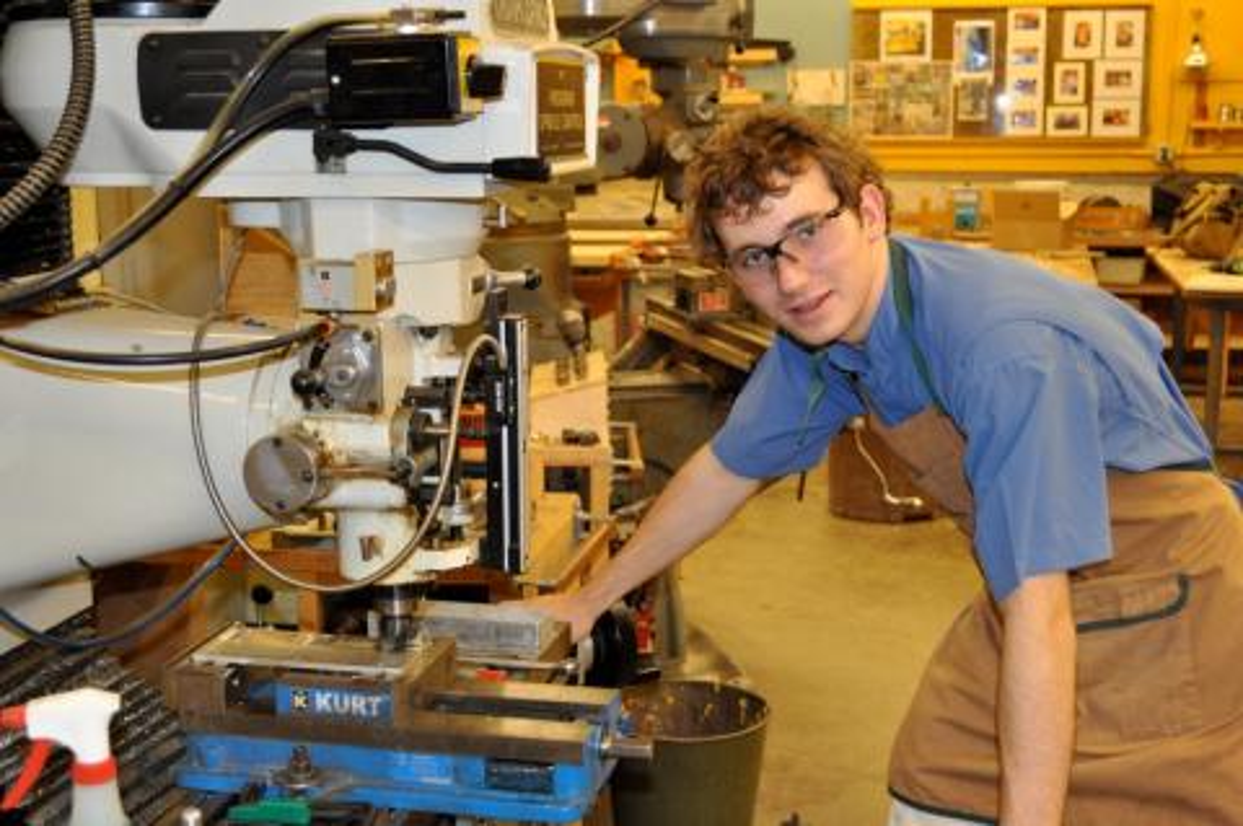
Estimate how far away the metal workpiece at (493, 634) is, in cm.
141.2
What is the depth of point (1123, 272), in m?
5.781
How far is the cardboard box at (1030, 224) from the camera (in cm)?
541.0
